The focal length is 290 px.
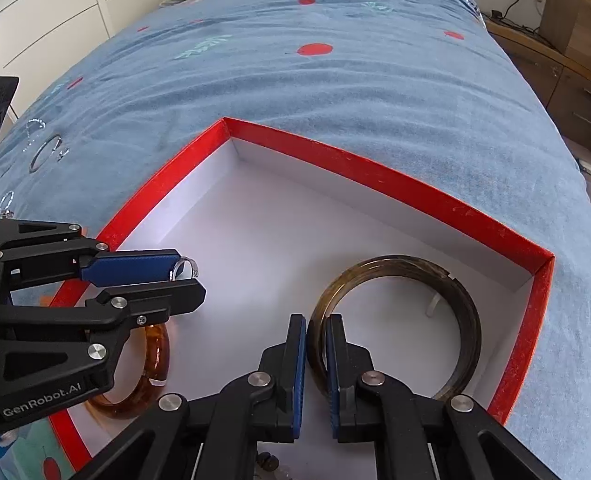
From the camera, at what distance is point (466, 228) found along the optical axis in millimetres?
112

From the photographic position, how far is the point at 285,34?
1.160ft

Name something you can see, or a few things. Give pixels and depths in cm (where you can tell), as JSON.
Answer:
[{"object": "dark bangle", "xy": [468, 318]}, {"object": "blue bedspread", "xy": [309, 94], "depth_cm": 23.0}]

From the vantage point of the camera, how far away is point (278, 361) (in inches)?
3.50

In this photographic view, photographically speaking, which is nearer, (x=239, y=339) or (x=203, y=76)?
(x=239, y=339)

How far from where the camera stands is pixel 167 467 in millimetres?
44

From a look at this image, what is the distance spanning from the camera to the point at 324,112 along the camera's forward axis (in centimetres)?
21.1

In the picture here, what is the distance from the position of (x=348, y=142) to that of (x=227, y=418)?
0.583 feet

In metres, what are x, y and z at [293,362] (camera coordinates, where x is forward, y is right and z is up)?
(0.085, -0.001, -0.039)

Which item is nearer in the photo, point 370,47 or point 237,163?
point 237,163

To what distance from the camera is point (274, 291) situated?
13.9 cm

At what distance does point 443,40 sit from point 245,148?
41.4cm

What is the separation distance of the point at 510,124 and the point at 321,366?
26.6 cm

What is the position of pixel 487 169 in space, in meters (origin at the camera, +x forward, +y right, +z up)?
(0.165, 0.134, 0.051)

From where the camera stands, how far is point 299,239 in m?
0.152

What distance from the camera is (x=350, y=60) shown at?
27.0 centimetres

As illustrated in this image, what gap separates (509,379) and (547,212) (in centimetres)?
14.2

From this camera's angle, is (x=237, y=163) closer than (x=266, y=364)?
No
